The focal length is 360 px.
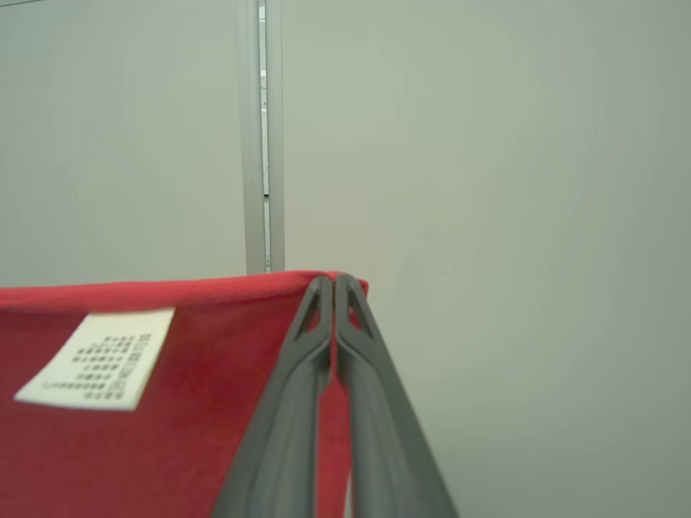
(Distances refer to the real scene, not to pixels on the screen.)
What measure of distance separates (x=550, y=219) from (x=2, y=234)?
43.69 inches

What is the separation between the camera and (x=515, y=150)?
2.083 feet

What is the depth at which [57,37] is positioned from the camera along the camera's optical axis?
648 millimetres

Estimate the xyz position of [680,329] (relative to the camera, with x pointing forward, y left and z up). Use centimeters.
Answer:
(66.8, -61.4, -13.0)

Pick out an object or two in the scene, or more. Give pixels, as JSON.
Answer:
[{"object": "white label", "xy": [94, 358]}]

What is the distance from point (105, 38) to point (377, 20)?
0.53 meters

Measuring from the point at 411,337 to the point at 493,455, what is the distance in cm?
30.0

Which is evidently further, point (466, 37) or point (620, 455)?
point (620, 455)

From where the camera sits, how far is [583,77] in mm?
608

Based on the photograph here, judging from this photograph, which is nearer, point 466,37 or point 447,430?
point 466,37

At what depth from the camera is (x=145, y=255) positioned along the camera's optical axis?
704 mm

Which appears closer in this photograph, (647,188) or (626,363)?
(647,188)

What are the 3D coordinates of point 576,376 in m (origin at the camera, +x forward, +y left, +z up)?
(0.699, -0.440, -0.225)

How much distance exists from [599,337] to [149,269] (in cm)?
88.6

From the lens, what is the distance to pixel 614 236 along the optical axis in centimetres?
64.6

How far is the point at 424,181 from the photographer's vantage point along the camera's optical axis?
655mm

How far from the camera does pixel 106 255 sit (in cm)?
70.5

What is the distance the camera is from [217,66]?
651 mm
